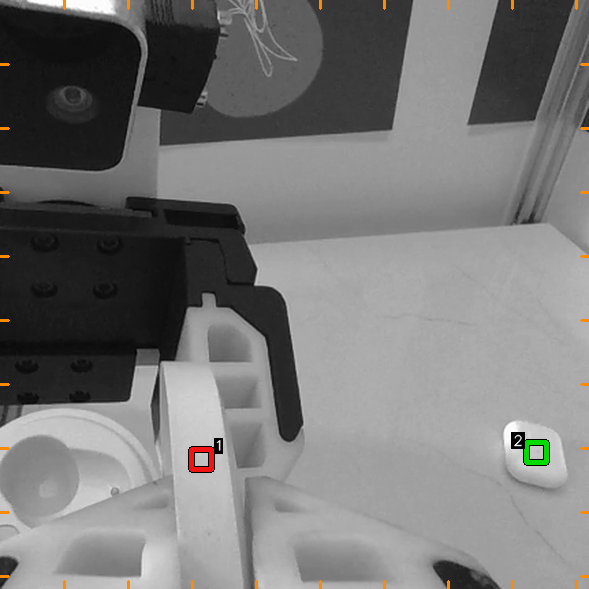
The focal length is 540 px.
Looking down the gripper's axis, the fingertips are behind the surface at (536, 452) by 10.6 inches.
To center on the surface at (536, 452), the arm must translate right.
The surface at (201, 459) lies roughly 1.0 inches from the fingertips.
